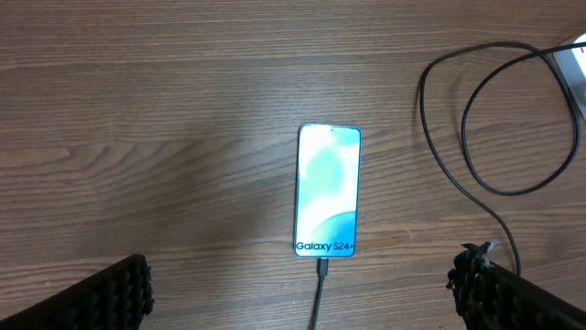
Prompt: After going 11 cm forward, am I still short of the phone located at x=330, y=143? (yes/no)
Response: Yes.

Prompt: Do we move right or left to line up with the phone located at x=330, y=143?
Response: Right.

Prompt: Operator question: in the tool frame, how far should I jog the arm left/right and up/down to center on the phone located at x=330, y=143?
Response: Right by 4.4 cm, down by 6.0 cm.

